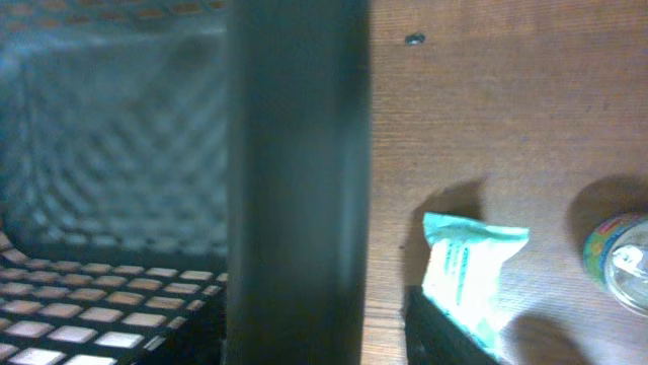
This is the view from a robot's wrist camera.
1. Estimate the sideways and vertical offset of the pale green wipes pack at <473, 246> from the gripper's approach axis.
right: 120 mm, down: 84 mm
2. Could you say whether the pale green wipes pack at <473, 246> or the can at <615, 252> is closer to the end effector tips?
the pale green wipes pack
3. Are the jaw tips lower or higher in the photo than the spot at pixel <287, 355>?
higher
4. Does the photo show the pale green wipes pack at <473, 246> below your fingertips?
no
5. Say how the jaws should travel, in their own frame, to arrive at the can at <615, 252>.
right: 227 mm, down: 84 mm, forward: 137 mm
